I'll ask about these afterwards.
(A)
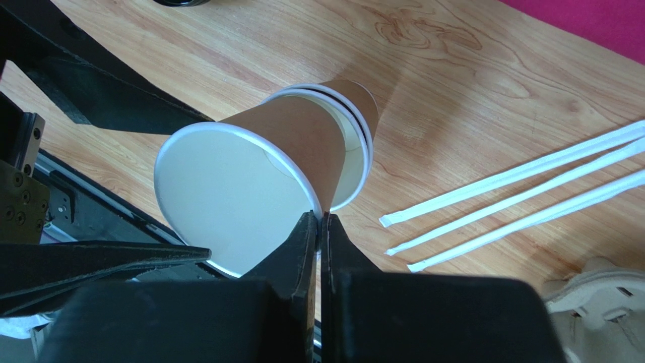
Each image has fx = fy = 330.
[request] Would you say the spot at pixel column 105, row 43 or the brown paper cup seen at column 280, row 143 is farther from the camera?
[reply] spot at pixel column 105, row 43
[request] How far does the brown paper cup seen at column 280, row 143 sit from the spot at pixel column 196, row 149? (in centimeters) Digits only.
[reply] 4.9
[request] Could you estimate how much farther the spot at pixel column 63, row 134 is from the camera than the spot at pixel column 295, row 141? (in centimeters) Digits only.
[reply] 32.4
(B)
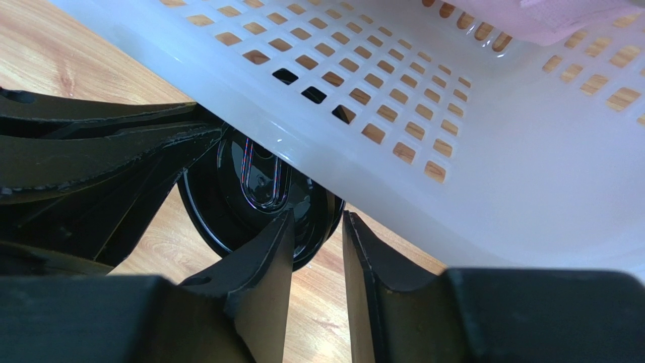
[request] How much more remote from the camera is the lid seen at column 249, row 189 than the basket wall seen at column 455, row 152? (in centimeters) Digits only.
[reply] 6.1
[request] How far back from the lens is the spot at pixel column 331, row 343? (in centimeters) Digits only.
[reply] 27.5
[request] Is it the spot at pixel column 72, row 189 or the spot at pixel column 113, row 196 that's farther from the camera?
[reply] spot at pixel column 113, row 196
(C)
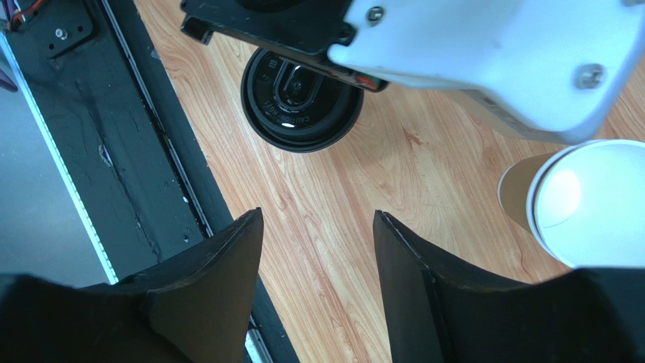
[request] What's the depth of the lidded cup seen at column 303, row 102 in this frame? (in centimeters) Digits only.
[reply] 22.2
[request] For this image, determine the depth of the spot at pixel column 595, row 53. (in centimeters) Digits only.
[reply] 6.9
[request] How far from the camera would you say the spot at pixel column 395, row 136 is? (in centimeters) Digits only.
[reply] 32.0
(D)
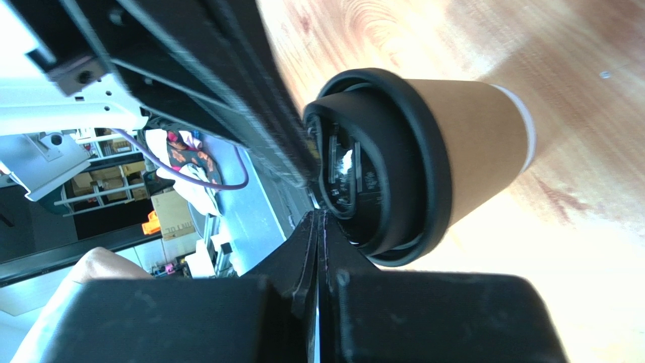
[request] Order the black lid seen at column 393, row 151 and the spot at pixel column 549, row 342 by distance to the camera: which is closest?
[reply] spot at pixel column 549, row 342
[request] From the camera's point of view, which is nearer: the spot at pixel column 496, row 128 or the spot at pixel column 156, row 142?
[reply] spot at pixel column 496, row 128
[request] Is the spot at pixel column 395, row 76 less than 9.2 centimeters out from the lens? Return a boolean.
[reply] false
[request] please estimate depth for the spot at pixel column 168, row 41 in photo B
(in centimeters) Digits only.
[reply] 8.8
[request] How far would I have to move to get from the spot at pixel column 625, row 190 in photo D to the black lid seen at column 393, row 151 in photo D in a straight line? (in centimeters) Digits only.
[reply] 11.3
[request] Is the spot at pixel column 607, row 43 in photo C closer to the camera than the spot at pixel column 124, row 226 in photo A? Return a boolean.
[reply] true
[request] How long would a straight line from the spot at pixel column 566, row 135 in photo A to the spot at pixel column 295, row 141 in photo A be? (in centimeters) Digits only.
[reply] 22.9
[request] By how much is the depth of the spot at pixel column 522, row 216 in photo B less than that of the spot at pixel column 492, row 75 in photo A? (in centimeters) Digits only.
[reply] 16.4
